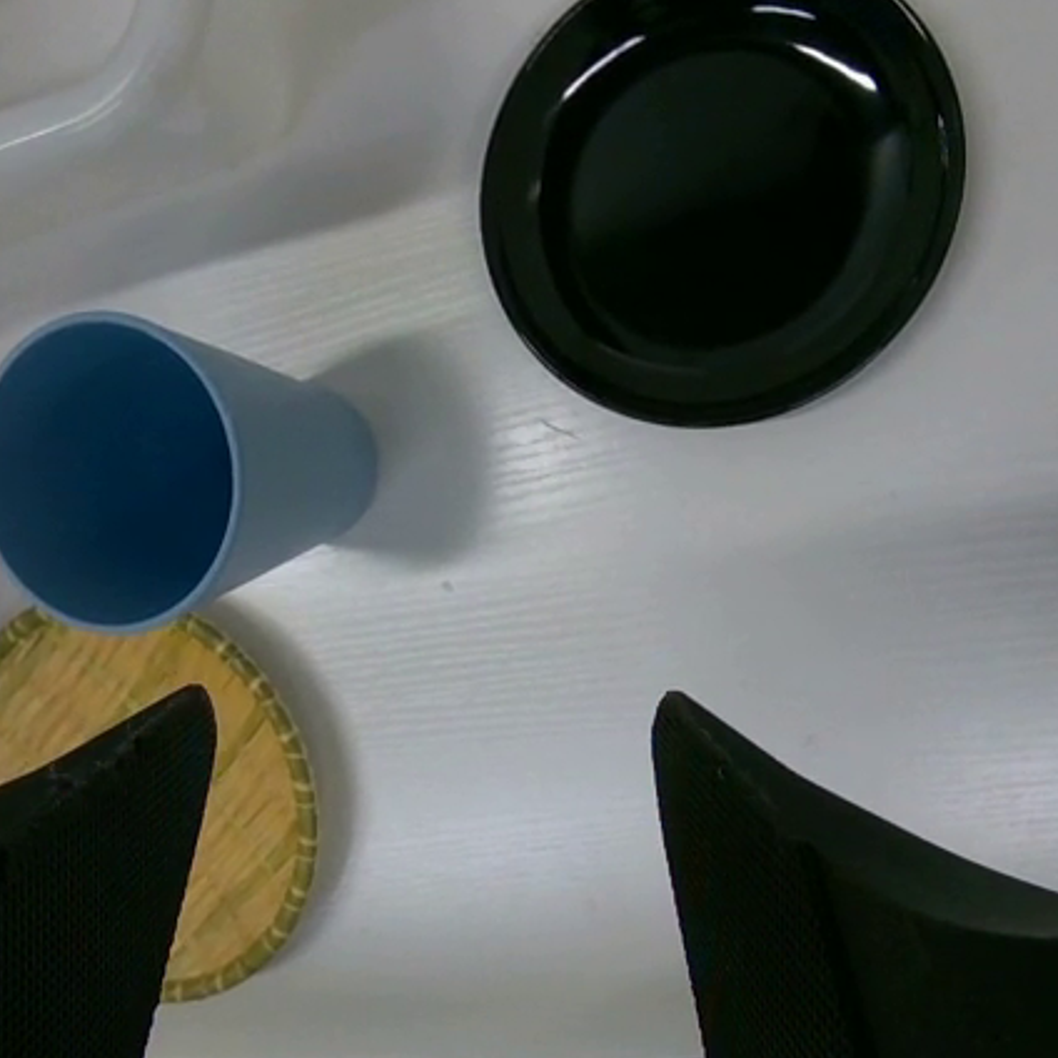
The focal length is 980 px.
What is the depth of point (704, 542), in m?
0.345
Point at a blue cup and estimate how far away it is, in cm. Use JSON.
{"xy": [155, 467], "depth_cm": 34.4}
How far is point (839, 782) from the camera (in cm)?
34.3
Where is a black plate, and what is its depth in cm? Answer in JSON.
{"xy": [722, 198], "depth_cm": 31.9}
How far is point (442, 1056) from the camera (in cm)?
40.3
